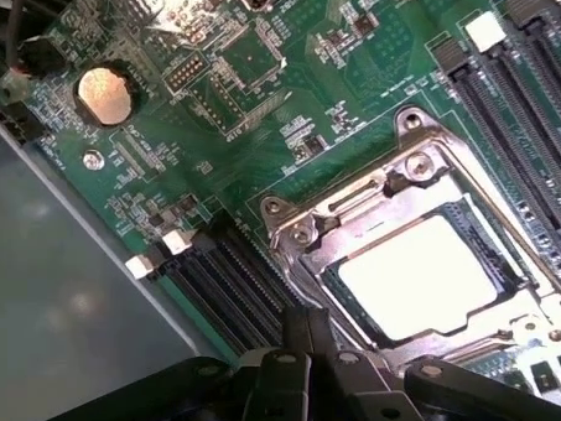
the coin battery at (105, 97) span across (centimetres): 2
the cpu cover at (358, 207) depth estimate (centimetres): 16
